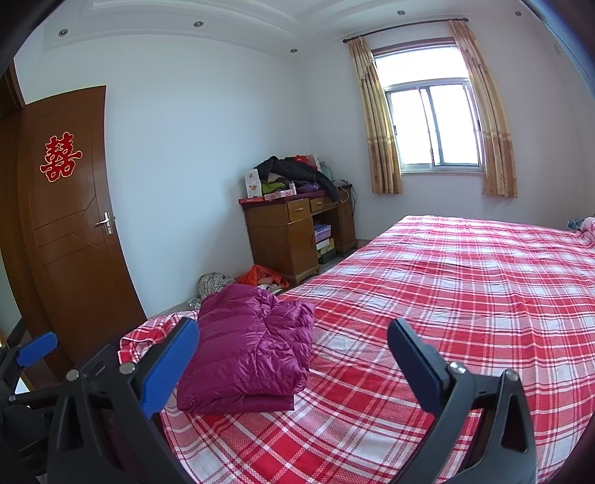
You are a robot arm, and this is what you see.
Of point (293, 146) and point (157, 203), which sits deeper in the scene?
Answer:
Point (293, 146).
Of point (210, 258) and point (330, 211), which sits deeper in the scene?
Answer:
Point (330, 211).
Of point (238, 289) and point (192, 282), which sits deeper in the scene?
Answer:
Point (192, 282).
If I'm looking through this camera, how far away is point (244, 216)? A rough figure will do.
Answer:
2.2 meters.
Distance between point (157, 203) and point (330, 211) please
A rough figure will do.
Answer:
1.7 meters.
